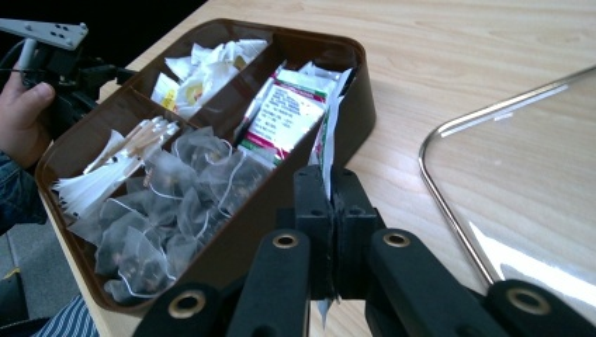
Tell me how much more distant pixel (x=288, y=51) is than pixel (x=449, y=146). Answer: ~3.1 inches
In this picture, how far from the camera is pixel (x=539, y=35)? Answer: ~10.4 inches
Measure how much further back pixel (x=380, y=129) is relative to pixel (x=517, y=260). Answer: ~3.5 inches
Depth of pixel (x=470, y=200) from the viewer? Answer: ~8.0 inches
Give an estimate of the distance between pixel (x=470, y=200) and pixel (x=539, y=35). Answer: ~7.0 inches
I'd like the distance from the camera to pixel (x=557, y=106). Answer: ~8.7 inches
